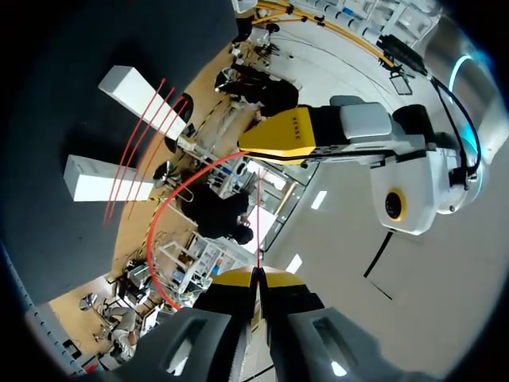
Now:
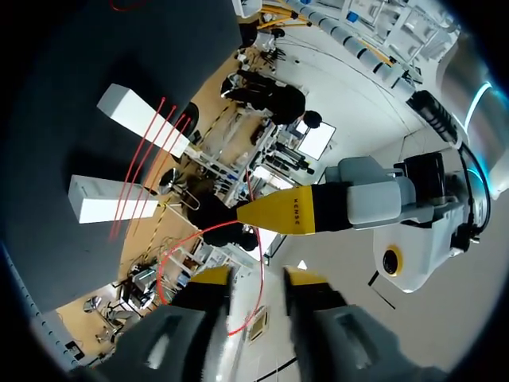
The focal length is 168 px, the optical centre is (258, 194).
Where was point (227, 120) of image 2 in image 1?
[221, 114]
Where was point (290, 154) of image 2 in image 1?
hidden
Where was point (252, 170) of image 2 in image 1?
[246, 163]
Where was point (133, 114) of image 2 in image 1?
[133, 92]
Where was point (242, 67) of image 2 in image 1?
[236, 61]
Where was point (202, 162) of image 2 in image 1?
[196, 155]
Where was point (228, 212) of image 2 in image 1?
[223, 202]
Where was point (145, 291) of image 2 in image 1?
[141, 287]
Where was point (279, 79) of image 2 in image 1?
[273, 73]
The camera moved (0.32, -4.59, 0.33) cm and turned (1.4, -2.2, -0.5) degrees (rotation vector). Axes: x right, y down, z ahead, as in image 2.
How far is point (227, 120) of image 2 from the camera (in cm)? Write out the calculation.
Same point in image 1: (221, 114)
Lens distortion: too large to triangulate
Depth ≈ 233.3 cm
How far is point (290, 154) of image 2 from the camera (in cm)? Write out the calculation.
Same point in image 1: hidden, so can't triangulate
Depth ≈ 397.7 cm
